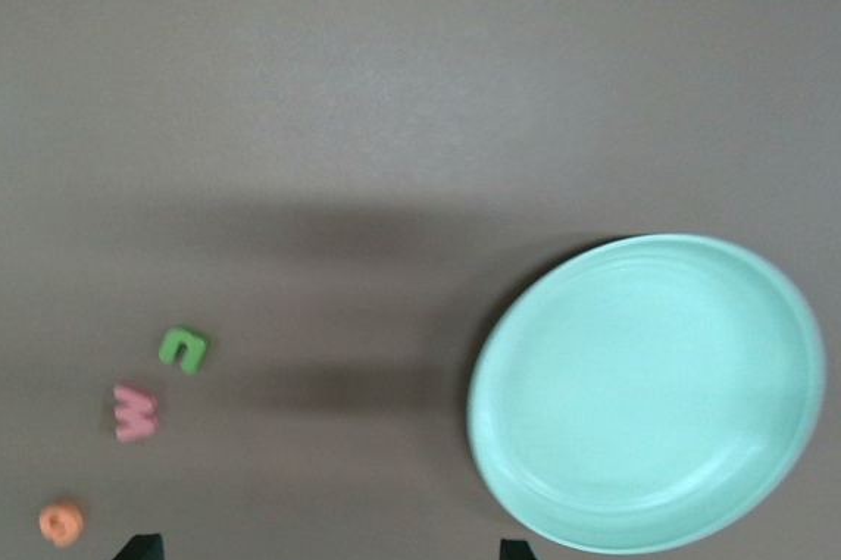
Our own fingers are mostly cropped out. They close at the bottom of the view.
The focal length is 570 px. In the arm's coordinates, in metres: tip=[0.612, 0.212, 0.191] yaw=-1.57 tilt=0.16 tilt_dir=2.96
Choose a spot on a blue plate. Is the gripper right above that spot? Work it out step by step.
Blue plate: at (646, 393)
Going straight down, the gripper lands at: (362, 357)
Gap right in the picture ≈ 0.171 m
Gap up in the picture ≈ -0.023 m
Picture right, in the arm's axes = (cos(yaw), sin(yaw)) = (cos(-1.57), sin(-1.57)) = (0.001, -1.000)
Picture up, in the arm's axes = (-sin(yaw), cos(yaw)) = (1.000, 0.001)
Move = gap right * picture right + gap up * picture up = 0.171 * (0.001, -1.000) + (-0.023) * (1.000, 0.001) = (-0.023, -0.171) m
Goal = tip + move = (0.612, 0.212) + (-0.023, -0.171) = (0.589, 0.041) m
Length of the move = sqrt((-0.023)^2 + (-0.171)^2) = 0.173 m
Lined up (within 0.02 m)? 0.173 >= 0.02, so no
